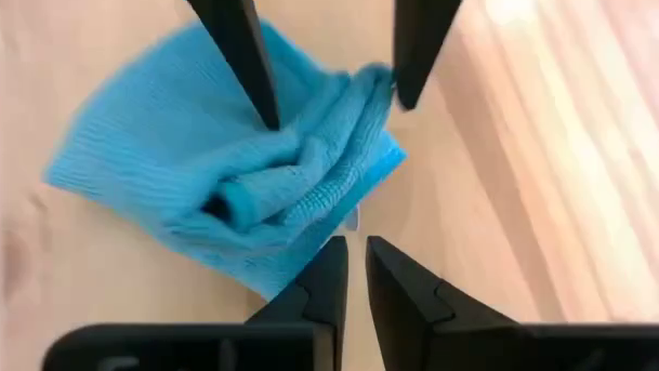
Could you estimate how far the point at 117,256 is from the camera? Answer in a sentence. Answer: The point at 117,256 is at a depth of 139 millimetres.
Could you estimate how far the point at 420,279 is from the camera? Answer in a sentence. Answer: The point at 420,279 is at a depth of 75 millimetres.
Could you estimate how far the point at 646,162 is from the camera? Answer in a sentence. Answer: The point at 646,162 is at a depth of 212 millimetres.
